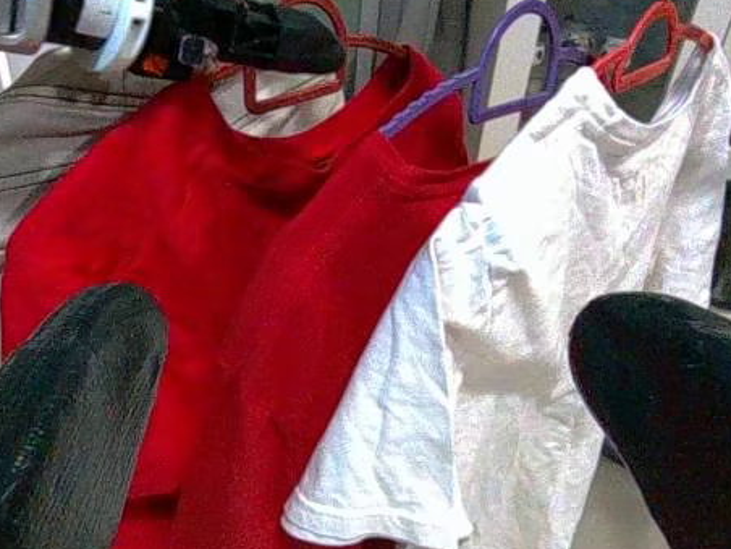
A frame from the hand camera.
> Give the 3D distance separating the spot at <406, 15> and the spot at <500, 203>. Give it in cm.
102.4 cm
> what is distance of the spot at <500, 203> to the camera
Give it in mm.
285 mm
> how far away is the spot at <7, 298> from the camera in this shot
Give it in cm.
30.4 cm
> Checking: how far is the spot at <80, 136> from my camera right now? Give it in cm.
32.7 cm
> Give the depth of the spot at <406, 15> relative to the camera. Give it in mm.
1205 mm
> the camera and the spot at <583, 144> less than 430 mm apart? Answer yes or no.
Yes
